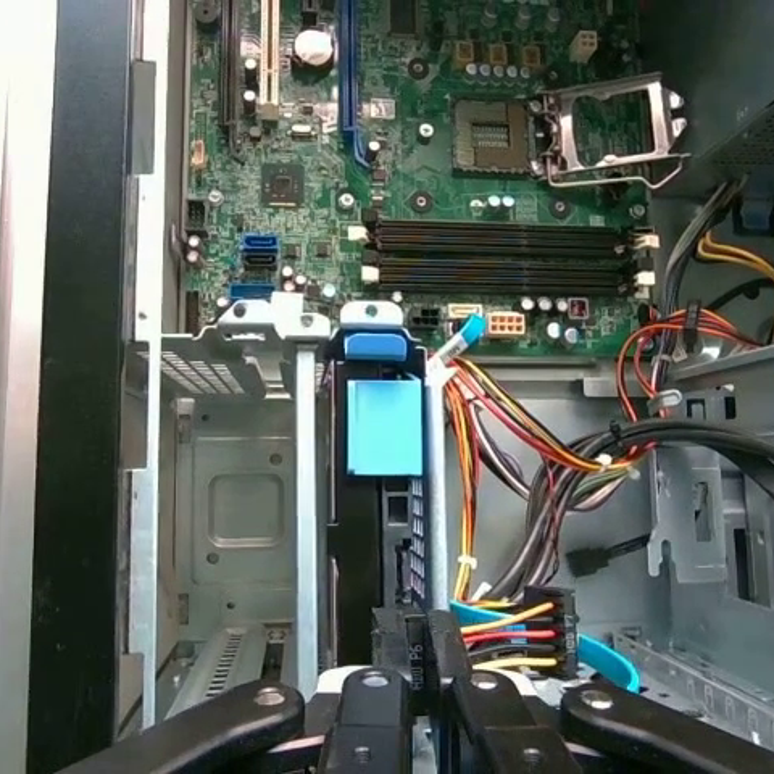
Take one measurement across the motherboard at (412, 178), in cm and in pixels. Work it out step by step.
True size ≈ 23.0 cm
Endpoints: (187, 178), (636, 178)
Apparent size = 636 − 187 = 449 px
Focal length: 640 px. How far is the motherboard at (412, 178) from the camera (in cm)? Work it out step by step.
Depth = focal length × true size ÷ apparent size = 640 × 23.0 ÷ 449 = 32.8 cm
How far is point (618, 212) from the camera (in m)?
0.342
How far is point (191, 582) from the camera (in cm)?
31.0
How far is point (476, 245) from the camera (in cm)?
32.6
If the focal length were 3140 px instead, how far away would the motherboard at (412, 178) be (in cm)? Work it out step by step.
Depth = focal length × true size ÷ apparent size = 3140 × 23.0 ÷ 449 = 160.8 cm
